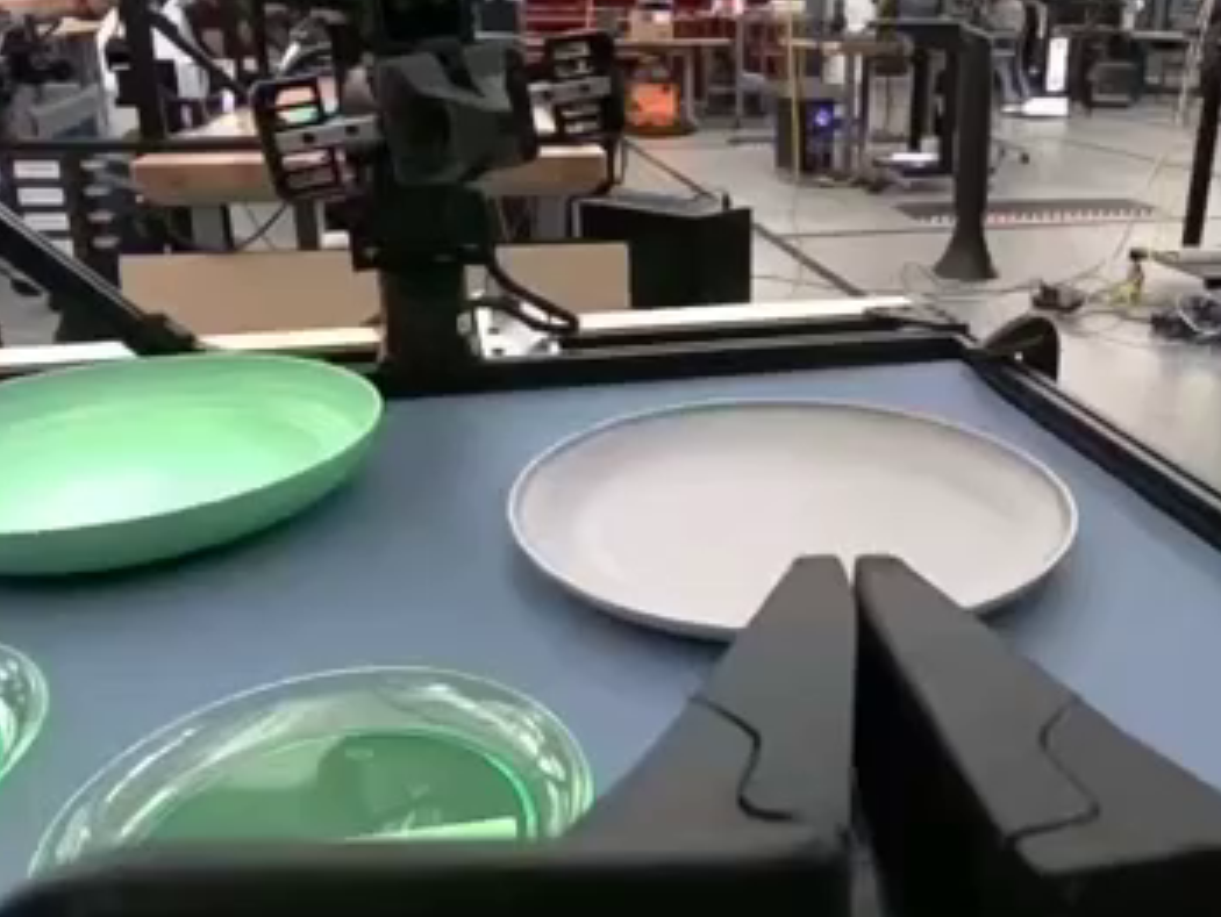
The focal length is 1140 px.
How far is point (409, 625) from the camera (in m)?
0.452
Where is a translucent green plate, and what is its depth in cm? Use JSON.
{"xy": [81, 468], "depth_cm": 60.4}
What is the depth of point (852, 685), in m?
0.080
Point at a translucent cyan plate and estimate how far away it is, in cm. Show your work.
Pixel: (361, 754)
Endpoints: (97, 776), (577, 746)
Span in pixels = sqrt((577 - 97)^2 + (776 - 746)^2) = 481 px
True span: about 15.3 cm
Depth = focal length * true span / span in pixels = 1140 * 15.3 / 481 = 36.3 cm
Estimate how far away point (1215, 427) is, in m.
3.293
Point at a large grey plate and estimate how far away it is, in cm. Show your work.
Pixel: (678, 500)
Endpoints: (519, 539), (1060, 483)
Span in pixels = sqrt((1060 - 519)^2 + (539 - 483)^2) = 544 px
True span: about 25.6 cm
Depth = focal length * true span / span in pixels = 1140 * 25.6 / 544 = 53.6 cm
